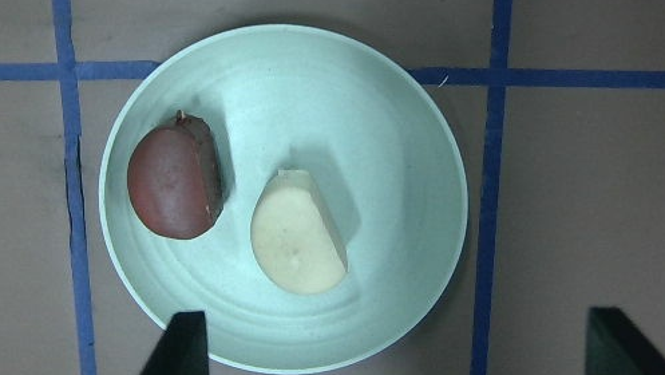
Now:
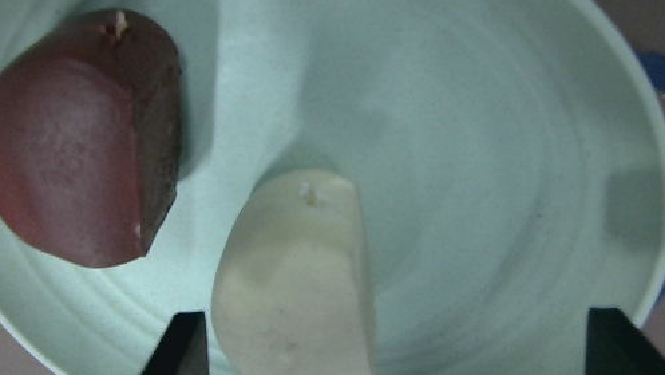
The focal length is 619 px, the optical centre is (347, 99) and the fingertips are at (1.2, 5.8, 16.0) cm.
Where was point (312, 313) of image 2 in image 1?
[300, 227]
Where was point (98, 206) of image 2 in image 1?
[187, 199]
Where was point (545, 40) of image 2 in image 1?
[369, 74]
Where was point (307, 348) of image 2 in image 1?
[304, 251]
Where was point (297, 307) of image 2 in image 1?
[292, 225]
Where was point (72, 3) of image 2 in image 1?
[158, 119]
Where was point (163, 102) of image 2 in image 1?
[208, 149]
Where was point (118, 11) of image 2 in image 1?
[180, 111]
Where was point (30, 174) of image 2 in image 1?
[155, 189]
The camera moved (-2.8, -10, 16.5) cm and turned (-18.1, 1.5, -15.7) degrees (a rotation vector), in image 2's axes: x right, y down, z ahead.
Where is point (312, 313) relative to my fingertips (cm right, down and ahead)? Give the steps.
In image 1: (300, 227)
Lens distortion: small
Corrected for the turn = (300, 227) rotated by (18.1, -1.5, 15.7) degrees = (278, 12)
Disparity in y = 12 - 313 = -301 px
Pixels from centre = 12 - 99 = -87 px
Depth = (focal length * move down - pixels from centre * move ahead) / disparity = (619 * (-10) - (-87) * 16.5) / (-301) = (-6190 - (-1435.5)) / (-301) = -4754.5 / (-301) = 15.8 cm
Right of the camera = (x - centre x) * depth / focal length = (312 - 347) * 15.8 / 619 = -0.9 cm
Down from the camera = (y - centre y) * depth / focal length = (313 - 99) * 15.8 / 619 = 5.5 cm
From the fingertips = (right, down, depth) - fingertips = (-0.9, 5.5, 15.8) - (1.2, 5.8, 16.0) = (-2.1, -0.3, -0.2) cm
Between the fingers? maybe
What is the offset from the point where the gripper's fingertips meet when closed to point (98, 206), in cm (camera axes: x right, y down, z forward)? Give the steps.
In image 1: (187, 199)
Lens distortion: small
Corrected for the turn = (187, 199) rotated by (18.1, -1.5, 15.7) degrees = (173, -46)
Disparity in y = -46 - 206 = -252 px
Pixels from centre = -46 - 99 = -145 px
Depth = (focal length * move down - pixels from centre * move ahead) / disparity = (619 * (-10) - (-145) * 16.5) / (-252) = (-6190 - (-2392.5)) / (-252) = -3797.5 / (-252) = 15.1 cm
Right of the camera = (x - centre x) * depth / focal length = (98 - 347) * 15.1 / 619 = -6.1 cm
Down from the camera = (y - centre y) * depth / focal length = (206 - 99) * 15.1 / 619 = 2.6 cm
From the fingertips = (right, down, depth) - fingertips = (-6.1, 2.6, 15.1) - (1.2, 5.8, 16.0) = (-7.3, -3.2, -0.9) cm
Between the fingers? no
